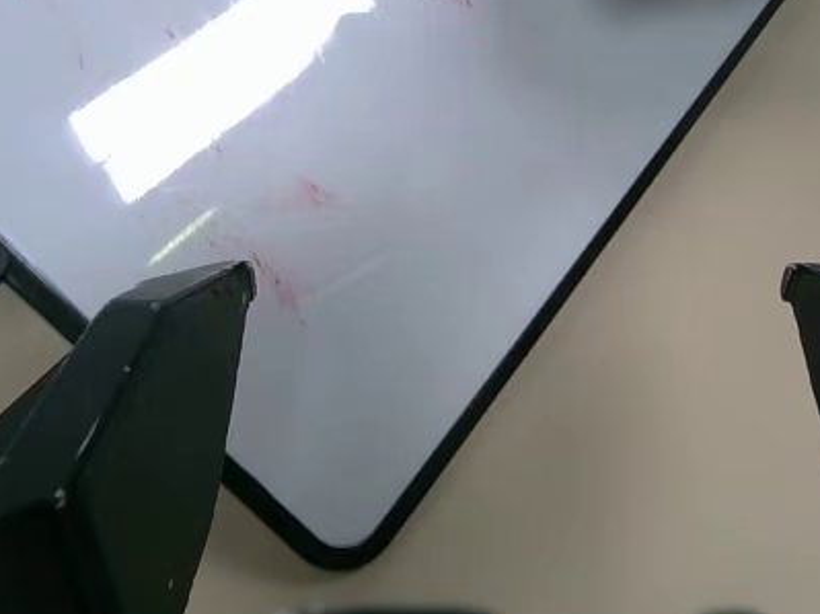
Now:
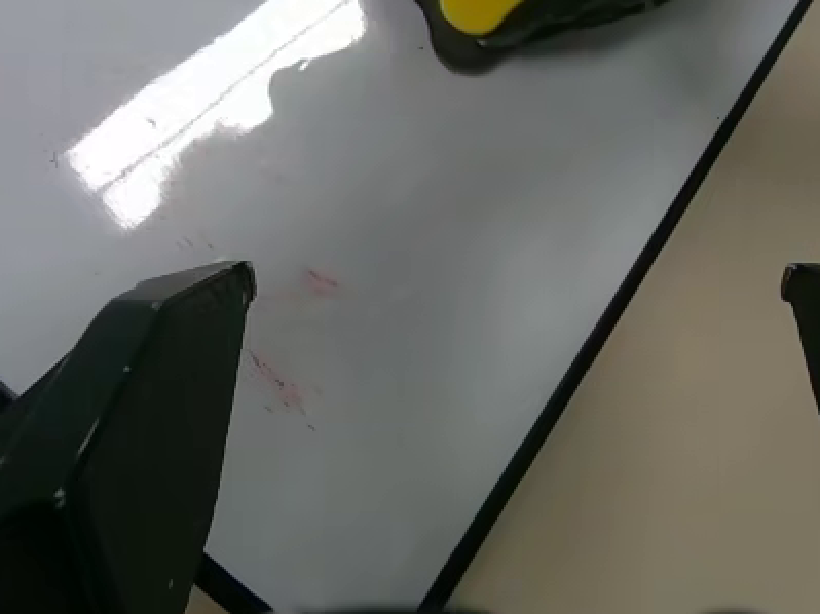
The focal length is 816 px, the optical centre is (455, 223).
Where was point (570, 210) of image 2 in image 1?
[558, 150]
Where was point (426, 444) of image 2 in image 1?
[412, 352]
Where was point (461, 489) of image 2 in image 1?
[443, 397]
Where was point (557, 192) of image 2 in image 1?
[547, 132]
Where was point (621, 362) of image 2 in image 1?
[600, 296]
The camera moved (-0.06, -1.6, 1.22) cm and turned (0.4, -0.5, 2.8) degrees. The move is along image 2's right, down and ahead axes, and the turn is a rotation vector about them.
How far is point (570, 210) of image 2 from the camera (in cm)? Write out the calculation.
In image 1: (558, 150)
Lens distortion: small
Without the rotation = (558, 150) rotated by (-0.4, 0.5, -2.8) degrees = (562, 151)
Disparity in y = 151 - 210 = -59 px
Pixels from centre = 151 - 223 = -72 px
Depth = (focal length * move down - pixels from centre * move ahead) / disparity = (816 * (-1.6) - (-72) * 1.22) / (-59) = (-1305.6 - (-87.84)) / (-59) = -1217.76 / (-59) = 20.6 cm
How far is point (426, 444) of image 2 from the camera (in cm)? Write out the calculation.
In image 1: (412, 352)
Lens distortion: small
Without the rotation = (412, 352) rotated by (-0.4, 0.5, -2.8) degrees = (426, 360)
Disparity in y = 360 - 444 = -84 px
Pixels from centre = 360 - 223 = 137 px
Depth = (focal length * move down - pixels from centre * move ahead) / disparity = (816 * (-1.6) - 137 * 1.22) / (-84) = (-1305.6 - 167.14) / (-84) = -1472.74 / (-84) = 17.5 cm
